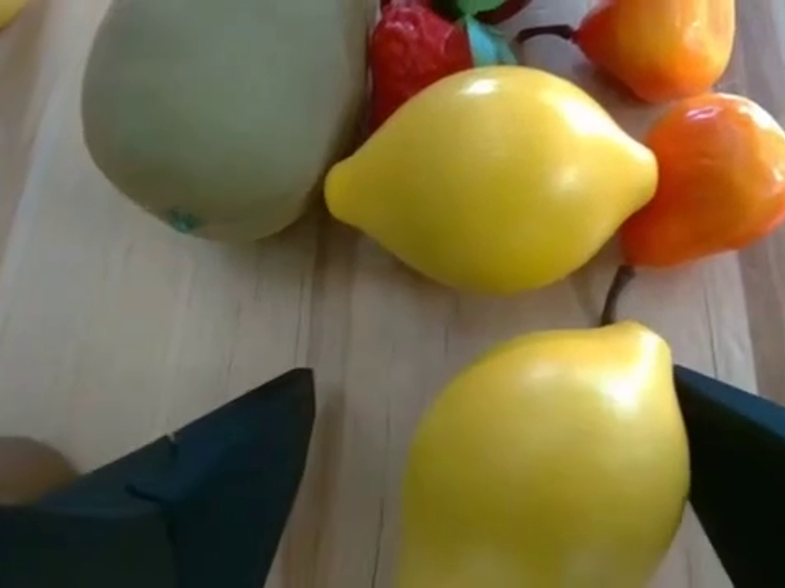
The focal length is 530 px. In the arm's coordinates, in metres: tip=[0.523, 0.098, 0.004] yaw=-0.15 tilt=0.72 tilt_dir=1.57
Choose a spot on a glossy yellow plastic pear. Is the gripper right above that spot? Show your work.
Glossy yellow plastic pear: at (548, 449)
Going straight down, the gripper lands at: (494, 382)
Offset right in the picture ~ 0.007 m
Offset up in the picture ~ -0.016 m
Picture right, in the arm's axes = (cos(yaw), sin(yaw)) = (cos(-0.15), sin(-0.15)) = (0.989, -0.149)
Picture up, in the arm's axes = (-sin(yaw), cos(yaw)) = (0.149, 0.989)
Move = offset right * picture right + offset up * picture up = 0.007 * (0.989, -0.149) + (-0.016) * (0.149, 0.989) = (0.005, -0.017) m
Goal = tip + move = (0.523, 0.098) + (0.005, -0.017) = (0.528, 0.081) m
Distance to move = sqrt(0.005**2 + (-0.017)**2) = 0.018 m
Lined up (within 0.02 m)? 0.018 < 0.02, so yes
